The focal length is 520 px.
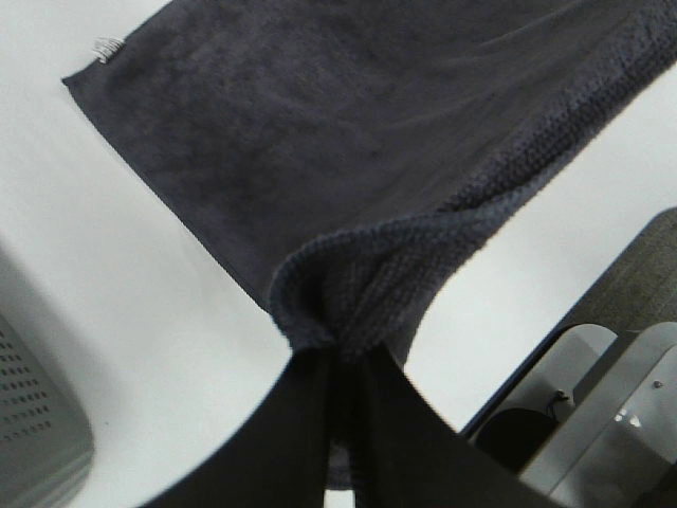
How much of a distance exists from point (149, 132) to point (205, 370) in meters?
0.193

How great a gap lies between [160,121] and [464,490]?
412 mm

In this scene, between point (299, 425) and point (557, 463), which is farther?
point (557, 463)

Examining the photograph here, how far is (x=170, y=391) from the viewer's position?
1.293 feet

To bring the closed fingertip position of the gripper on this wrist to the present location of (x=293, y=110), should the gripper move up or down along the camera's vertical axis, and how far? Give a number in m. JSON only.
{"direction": "up", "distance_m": 0.129}

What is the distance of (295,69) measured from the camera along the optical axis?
42.7 centimetres

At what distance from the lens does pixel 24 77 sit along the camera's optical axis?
43.2 centimetres

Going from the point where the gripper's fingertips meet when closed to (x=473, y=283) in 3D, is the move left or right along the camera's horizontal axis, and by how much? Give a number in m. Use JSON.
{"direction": "right", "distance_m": 0.110}

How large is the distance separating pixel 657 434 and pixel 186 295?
0.548 metres

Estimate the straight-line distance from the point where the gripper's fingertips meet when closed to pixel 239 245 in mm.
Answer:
297

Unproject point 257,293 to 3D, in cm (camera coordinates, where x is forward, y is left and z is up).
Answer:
(40.6, 6.2, -4.9)

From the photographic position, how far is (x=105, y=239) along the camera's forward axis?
411mm

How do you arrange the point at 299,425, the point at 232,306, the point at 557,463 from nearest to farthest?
the point at 299,425 → the point at 232,306 → the point at 557,463

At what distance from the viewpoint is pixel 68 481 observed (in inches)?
12.39

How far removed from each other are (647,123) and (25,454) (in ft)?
1.703

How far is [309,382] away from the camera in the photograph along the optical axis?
92 millimetres

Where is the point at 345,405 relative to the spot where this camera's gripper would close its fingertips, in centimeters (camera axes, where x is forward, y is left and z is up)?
(-1.4, -0.2, -0.4)

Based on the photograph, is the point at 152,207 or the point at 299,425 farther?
the point at 152,207

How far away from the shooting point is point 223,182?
1.364ft

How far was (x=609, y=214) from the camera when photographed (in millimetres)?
440

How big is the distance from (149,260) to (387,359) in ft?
1.140

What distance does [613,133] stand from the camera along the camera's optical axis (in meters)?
0.452

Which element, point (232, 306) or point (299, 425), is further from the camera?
point (232, 306)

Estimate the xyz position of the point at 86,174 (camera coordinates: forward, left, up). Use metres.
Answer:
(0.420, 0.200, 0.045)

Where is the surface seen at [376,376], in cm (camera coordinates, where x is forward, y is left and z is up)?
(9.4, -0.7, -2.6)

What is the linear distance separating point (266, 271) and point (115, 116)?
17.6 centimetres

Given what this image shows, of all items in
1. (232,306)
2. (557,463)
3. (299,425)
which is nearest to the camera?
(299,425)
